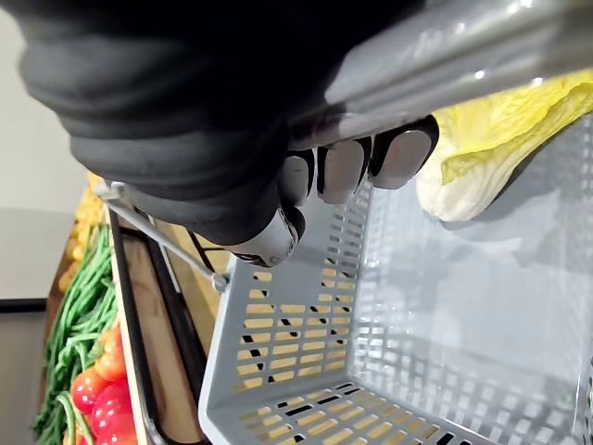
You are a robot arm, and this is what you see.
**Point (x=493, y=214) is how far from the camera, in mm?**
Somewhere near 247 mm.

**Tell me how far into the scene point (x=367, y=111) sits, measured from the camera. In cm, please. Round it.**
Maybe 6 cm.

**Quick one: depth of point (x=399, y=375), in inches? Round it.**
It's 11 in away.

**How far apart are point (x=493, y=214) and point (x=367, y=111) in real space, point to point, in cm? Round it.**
Around 25 cm, point to point.

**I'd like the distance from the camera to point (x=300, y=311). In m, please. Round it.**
Roughly 0.31 m.

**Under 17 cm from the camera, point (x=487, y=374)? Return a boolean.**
False

